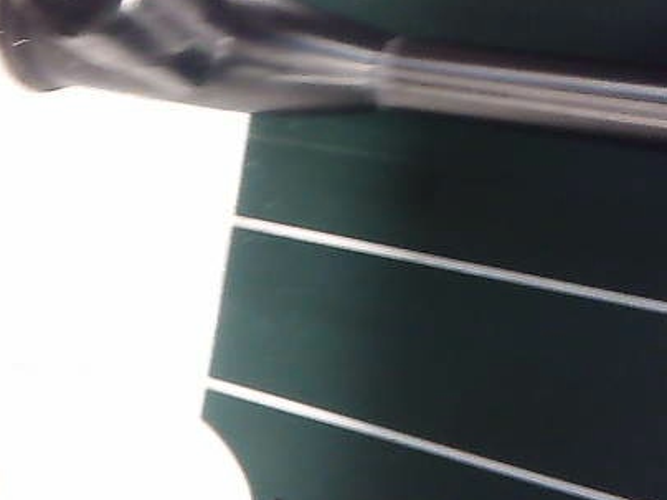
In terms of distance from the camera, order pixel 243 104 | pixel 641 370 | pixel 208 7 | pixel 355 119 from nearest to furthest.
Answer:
pixel 208 7
pixel 243 104
pixel 641 370
pixel 355 119

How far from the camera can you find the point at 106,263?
338 mm

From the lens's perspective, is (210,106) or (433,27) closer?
(210,106)

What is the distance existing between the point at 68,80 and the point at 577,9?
0.651 ft

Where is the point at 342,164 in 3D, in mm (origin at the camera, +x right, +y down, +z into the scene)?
(4, -38, 331)

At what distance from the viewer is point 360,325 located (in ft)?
1.08

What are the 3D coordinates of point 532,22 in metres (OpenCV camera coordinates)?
(0.079, -0.090, 0.300)

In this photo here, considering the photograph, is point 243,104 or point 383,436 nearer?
point 243,104

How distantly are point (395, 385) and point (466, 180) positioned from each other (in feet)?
0.30

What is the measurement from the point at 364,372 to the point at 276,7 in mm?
161

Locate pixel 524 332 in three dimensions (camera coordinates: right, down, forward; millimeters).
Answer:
(77, 33, 307)

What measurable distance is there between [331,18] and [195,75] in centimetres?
4.8

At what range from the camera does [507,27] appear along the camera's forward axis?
0.30 m

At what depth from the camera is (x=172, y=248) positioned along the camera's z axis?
0.34 metres

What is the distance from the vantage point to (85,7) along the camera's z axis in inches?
7.76

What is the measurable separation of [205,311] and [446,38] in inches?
6.35

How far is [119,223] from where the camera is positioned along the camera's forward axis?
343mm

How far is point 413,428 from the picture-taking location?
1.053 ft

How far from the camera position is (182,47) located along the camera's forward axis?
9.06 inches

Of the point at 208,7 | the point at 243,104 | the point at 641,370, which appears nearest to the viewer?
the point at 208,7

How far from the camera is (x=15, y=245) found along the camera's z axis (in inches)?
11.70

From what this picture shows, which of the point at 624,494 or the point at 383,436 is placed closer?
the point at 624,494

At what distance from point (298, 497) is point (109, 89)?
0.19 meters
